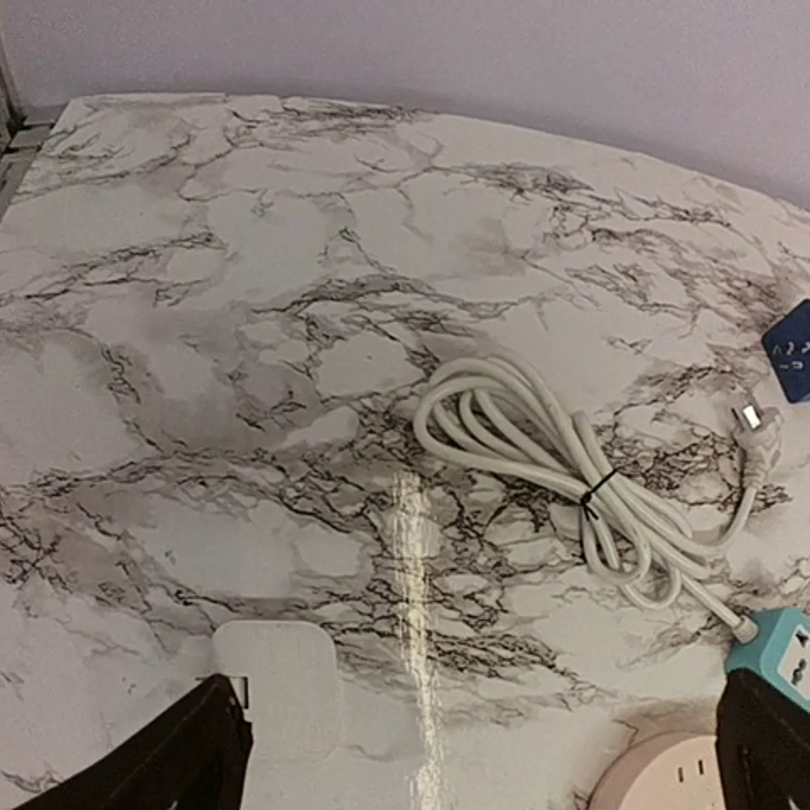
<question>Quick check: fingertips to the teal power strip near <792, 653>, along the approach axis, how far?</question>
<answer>0.125 m</answer>
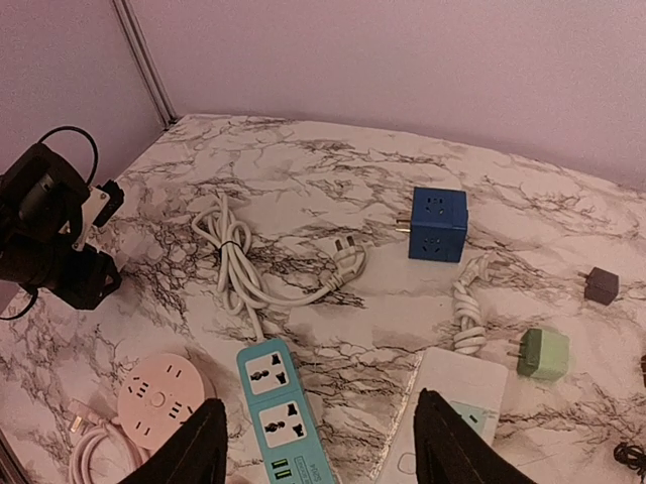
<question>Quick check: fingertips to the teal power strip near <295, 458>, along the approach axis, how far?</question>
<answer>0.076 m</answer>
